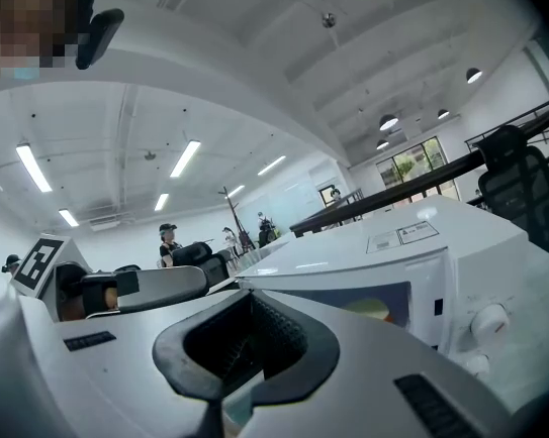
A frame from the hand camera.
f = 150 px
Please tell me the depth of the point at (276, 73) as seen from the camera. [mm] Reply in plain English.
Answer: Along the camera's viewing axis, the point at (276, 73) is 2013 mm out.
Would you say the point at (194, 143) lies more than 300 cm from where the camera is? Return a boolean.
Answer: false
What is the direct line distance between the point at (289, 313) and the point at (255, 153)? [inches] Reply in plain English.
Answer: Straight-line distance, the point at (289, 313) to the point at (255, 153): 198.3 in.
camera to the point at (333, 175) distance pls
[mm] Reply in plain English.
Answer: From the viewpoint of this photo, the point at (333, 175) is 4683 mm away.
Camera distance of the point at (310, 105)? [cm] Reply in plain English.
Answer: The depth of the point at (310, 105) is 307.9 cm.
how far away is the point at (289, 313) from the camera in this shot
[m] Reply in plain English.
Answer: The distance between the lens and the point at (289, 313) is 0.074 m.
